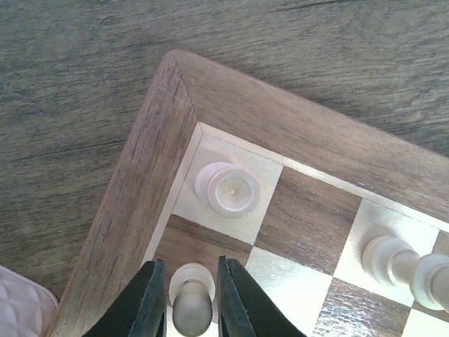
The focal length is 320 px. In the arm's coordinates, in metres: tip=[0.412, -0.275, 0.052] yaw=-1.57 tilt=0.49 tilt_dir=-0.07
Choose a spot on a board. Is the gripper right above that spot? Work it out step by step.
Board: pixel (337, 172)
Spot straight below the gripper: (192, 278)
Offset right in the picture ≈ 0.053 m
Offset up in the picture ≈ 0.031 m
Picture right, in the arm's axes = (cos(yaw), sin(yaw)) = (cos(-1.57), sin(-1.57)) = (0.001, -1.000)
Picture up, in the arm's axes = (-sin(yaw), cos(yaw)) = (1.000, 0.001)
Move = offset right * picture right + offset up * picture up = 0.053 * (0.001, -1.000) + 0.031 * (1.000, 0.001) = (0.031, -0.053) m
New position = tip + move = (0.412, -0.275) + (0.031, -0.053) = (0.443, -0.328) m
Distance to move = sqrt(0.031^2 + (-0.053)^2) = 0.061 m
Lined up (within 0.02 m)? 0.061 >= 0.02, so no
